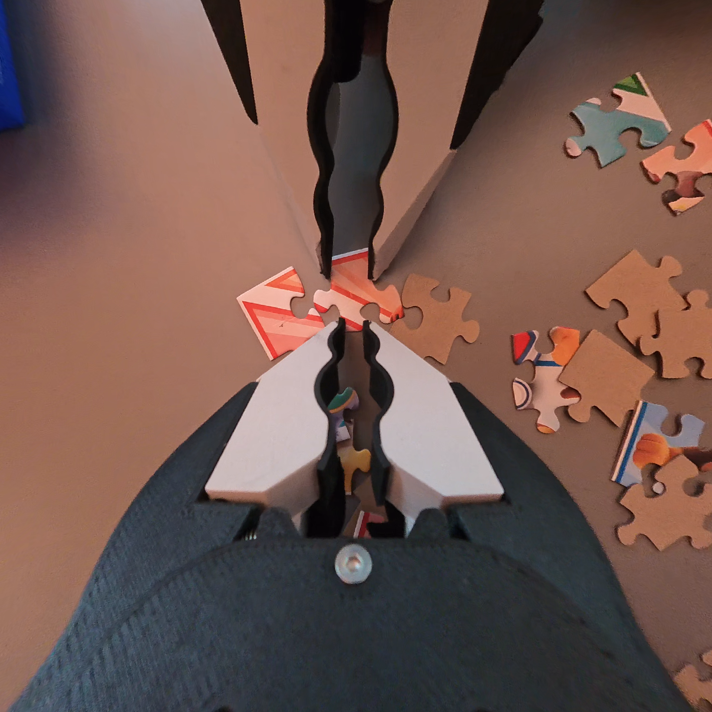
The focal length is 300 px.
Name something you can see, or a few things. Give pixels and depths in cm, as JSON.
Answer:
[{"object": "bench", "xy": [135, 231], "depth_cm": 15.6}, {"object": "plain brown desk", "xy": [115, 269], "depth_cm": 15.6}]

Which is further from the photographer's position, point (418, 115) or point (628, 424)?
point (628, 424)

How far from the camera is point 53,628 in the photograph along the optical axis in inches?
6.13

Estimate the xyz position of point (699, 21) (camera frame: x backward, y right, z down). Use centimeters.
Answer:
(-15.1, 17.4, -17.0)

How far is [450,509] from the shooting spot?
0.062 meters

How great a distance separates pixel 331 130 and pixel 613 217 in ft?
0.481

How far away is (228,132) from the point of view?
0.156m

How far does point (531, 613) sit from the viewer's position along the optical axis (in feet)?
0.144

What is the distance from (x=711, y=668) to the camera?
149 millimetres

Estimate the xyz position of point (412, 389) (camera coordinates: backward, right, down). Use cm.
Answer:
(-9.2, 1.7, 1.0)

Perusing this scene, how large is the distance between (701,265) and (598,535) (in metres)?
0.146

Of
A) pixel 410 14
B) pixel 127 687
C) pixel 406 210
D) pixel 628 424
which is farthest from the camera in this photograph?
pixel 628 424

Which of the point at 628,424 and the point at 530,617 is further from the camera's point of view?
the point at 628,424

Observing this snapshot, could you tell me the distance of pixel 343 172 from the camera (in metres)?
0.155

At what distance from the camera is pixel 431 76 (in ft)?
0.281

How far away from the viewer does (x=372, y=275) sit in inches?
5.72

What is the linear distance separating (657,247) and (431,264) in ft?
0.375

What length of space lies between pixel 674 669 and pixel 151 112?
0.389m
